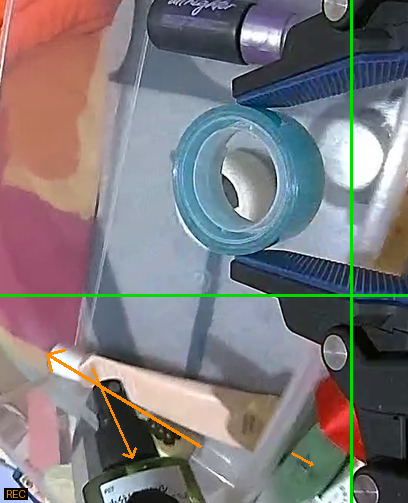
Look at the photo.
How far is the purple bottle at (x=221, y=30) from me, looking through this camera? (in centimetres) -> 16.3 cm.
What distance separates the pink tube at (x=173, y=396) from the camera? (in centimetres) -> 23.9 cm.
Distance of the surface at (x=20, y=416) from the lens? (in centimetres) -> 25.7 cm.
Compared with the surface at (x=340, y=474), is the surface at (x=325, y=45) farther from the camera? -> No.
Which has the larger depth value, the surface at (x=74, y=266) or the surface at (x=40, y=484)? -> The surface at (x=74, y=266).
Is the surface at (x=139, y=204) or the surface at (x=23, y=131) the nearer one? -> The surface at (x=23, y=131).
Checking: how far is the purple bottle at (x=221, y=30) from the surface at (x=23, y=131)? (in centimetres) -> 9.8 cm.
